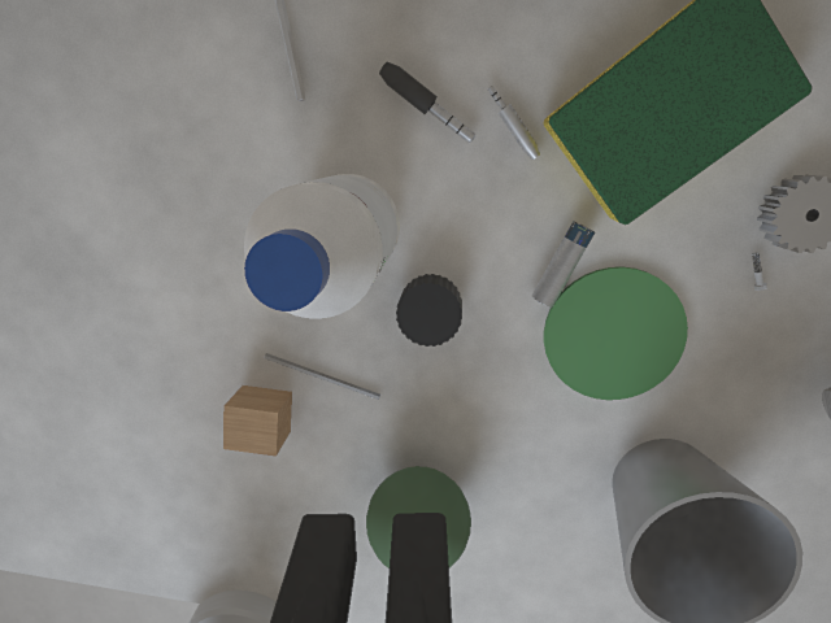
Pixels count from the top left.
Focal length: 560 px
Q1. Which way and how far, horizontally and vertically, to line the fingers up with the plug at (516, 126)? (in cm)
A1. 6.0 cm to the right, 7.4 cm up

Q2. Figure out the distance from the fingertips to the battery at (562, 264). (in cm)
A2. roughly 24.5 cm

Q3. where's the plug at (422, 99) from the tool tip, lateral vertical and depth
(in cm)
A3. 0.9 cm to the right, 8.9 cm up, 23.8 cm forward

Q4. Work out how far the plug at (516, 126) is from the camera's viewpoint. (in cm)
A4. roughly 30.7 cm

